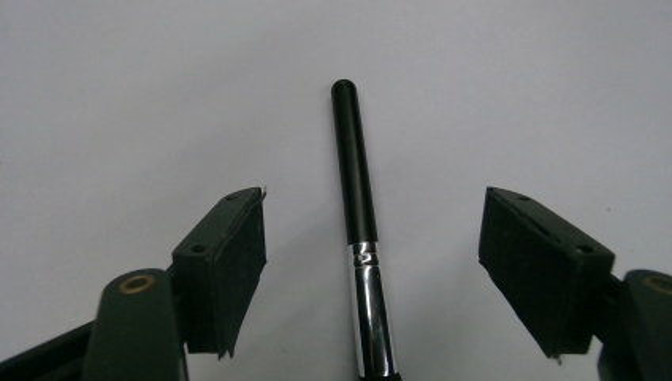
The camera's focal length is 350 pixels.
Prompt: So how far away from us is point (436, 335) in this picture? A rough figure will do. Spell it out.
Response: Thirteen centimetres

Prompt: point (257, 230) vs point (167, 345), which is further away
Response: Point (257, 230)

Prompt: Distance between point (320, 156) and point (444, 146) please
A rough figure will do. Spell it out.
Response: Six centimetres

Prompt: Camera-to-point (444, 146) range? A rough figure will do. Spell it out.
Response: Fifteen centimetres

Prompt: Using depth, how far is point (75, 132) from point (655, 126)? A rough figure will do. Spell it out.
Response: Twenty-six centimetres

Prompt: depth of point (655, 126)
A rough figure will do. Spell it out.
Response: Sixteen centimetres

Prompt: Point (436, 335) from point (167, 345), distance? A rough figure will do. Spell it out.
Response: Eleven centimetres

Prompt: Find the depth of point (320, 156). A rough figure will do. Spell it out.
Response: Fifteen centimetres

